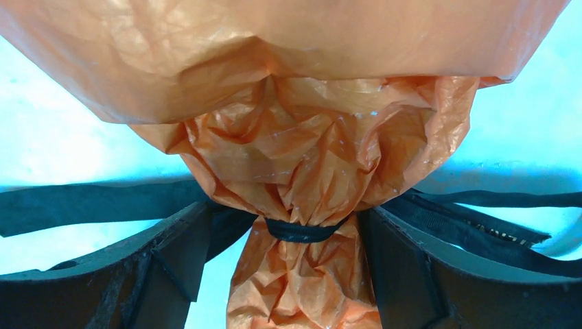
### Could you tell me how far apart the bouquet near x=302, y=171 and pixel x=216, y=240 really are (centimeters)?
8.4 centimeters

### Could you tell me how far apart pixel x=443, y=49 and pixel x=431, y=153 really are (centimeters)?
4.2 centimeters

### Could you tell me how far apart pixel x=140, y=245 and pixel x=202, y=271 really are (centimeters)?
5.2 centimeters

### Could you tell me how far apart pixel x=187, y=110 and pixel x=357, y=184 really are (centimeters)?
6.4 centimeters

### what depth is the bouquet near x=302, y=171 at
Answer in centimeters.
10.8 centimeters

